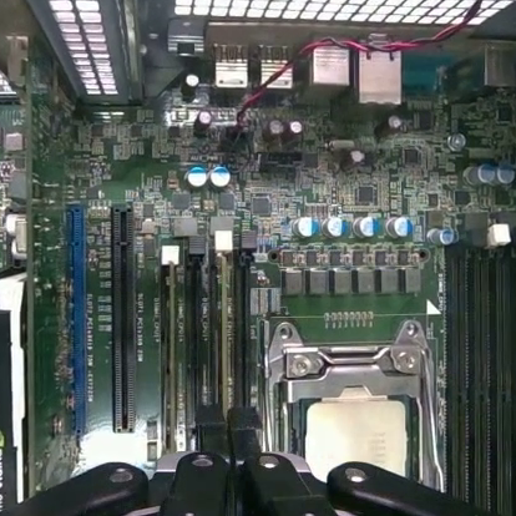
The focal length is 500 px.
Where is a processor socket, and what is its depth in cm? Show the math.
Position in the image: (353, 414)
Opposite edges: (260, 400), (436, 405)
Size in the image = sqrt((436 - 260)^2 + (405 - 400)^2) = 176 px
True size: about 7.5 cm
Depth = focal length * true size / size in the image = 500 * 7.5 / 176 = 21.3 cm
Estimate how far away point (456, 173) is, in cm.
21.6
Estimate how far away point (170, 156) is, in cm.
20.6
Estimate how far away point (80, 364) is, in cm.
19.7
